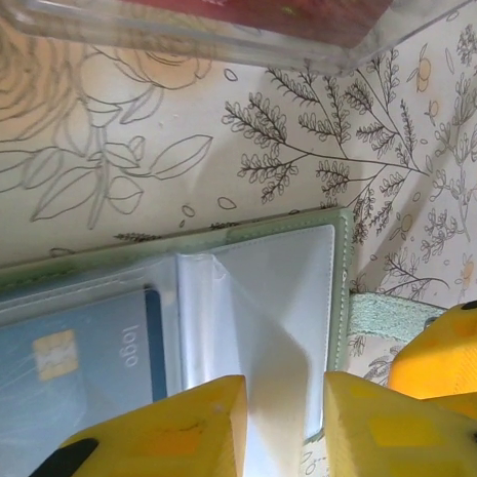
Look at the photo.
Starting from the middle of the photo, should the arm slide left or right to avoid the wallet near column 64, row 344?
right
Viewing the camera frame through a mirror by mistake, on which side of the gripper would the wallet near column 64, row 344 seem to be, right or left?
right
